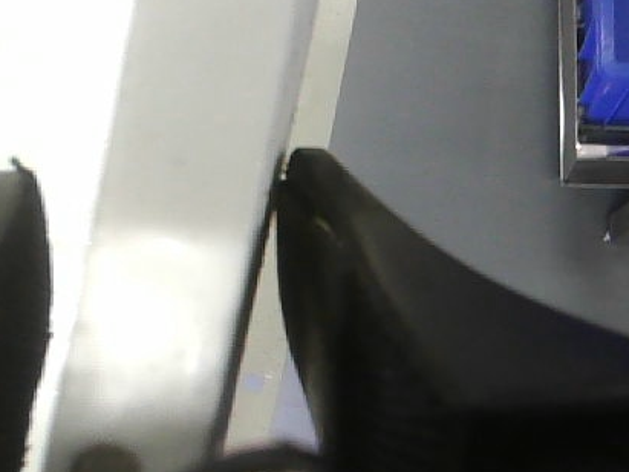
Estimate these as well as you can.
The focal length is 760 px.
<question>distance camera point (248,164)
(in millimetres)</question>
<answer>102 mm</answer>
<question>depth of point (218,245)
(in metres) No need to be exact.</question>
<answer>0.10 m</answer>
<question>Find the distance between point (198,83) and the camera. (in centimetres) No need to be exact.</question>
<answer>10 cm</answer>
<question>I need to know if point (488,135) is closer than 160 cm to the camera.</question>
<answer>Yep</answer>
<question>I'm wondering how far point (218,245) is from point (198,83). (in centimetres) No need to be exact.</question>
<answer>2 cm</answer>
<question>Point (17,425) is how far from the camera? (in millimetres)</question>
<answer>100 mm</answer>
